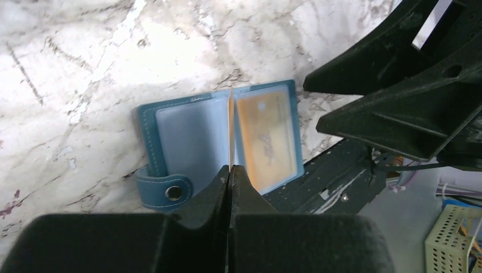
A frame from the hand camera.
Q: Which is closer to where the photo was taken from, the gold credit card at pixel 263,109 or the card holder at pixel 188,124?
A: card holder
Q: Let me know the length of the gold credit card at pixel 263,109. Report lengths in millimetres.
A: 87
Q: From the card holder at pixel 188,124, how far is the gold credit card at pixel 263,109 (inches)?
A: 2.9
